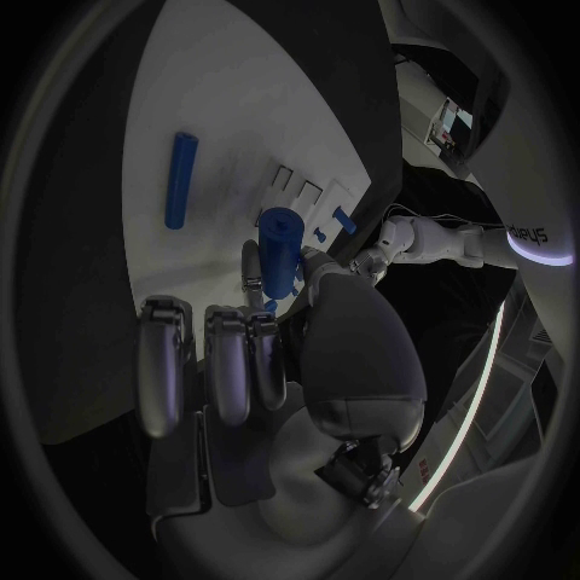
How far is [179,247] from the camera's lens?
0.397 feet

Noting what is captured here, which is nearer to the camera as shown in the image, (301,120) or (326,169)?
(301,120)

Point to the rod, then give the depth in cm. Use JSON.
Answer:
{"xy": [183, 180], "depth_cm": 7.8}

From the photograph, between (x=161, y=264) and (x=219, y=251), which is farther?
(x=219, y=251)

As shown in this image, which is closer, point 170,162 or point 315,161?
point 170,162

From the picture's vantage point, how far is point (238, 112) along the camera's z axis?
0.274 feet

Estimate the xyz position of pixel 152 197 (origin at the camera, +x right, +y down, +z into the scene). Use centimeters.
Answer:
(-8.9, -4.9, 8.1)

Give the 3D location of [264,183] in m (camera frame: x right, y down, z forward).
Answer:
(-0.021, -0.080, 0.141)

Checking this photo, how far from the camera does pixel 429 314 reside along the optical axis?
800 millimetres

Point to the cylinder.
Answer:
(280, 248)

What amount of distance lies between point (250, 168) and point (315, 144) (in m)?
0.079

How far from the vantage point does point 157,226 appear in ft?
0.314

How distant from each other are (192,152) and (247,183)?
2.42 inches

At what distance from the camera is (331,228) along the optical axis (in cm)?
31.5

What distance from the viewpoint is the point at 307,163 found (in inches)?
6.26

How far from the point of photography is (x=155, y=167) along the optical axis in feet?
0.231

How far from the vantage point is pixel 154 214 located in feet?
0.289

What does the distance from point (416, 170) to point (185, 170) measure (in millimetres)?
1557

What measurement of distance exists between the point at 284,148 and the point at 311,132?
0.113ft
